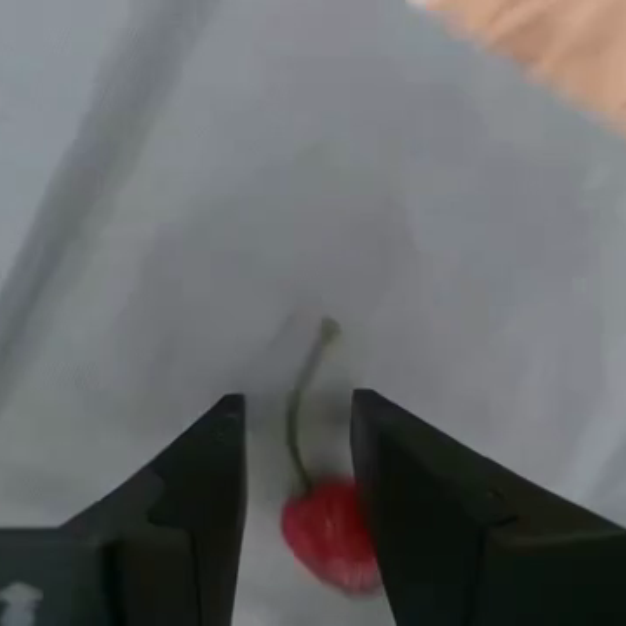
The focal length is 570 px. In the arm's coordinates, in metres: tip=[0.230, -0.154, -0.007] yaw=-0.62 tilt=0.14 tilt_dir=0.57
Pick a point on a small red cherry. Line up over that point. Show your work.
Small red cherry: pixel (329, 538)
Going straight down, the gripper lands at: (290, 400)
Error right in the image ≈ 0.008 m
Error up in the image ≈ -0.026 m
Image right, in the arm's axes = (cos(yaw), sin(yaw)) = (cos(-0.62), sin(-0.62)) = (0.814, -0.581)
Image up, in the arm's axes = (-sin(yaw), cos(yaw)) = (0.581, 0.814)
Move = error right × image right + error up × image up = 0.008 × (0.814, -0.581) + (-0.026) × (0.581, 0.814) = (-0.009, -0.026) m
Goal = tip + move = (0.230, -0.154) + (-0.009, -0.026) = (0.221, -0.180) m
Distance to move = √((-0.009)² + (-0.026)²) = 0.028 m
Lined up before the move (within 0.02 m)? 0.028 ≥ 0.02, so no
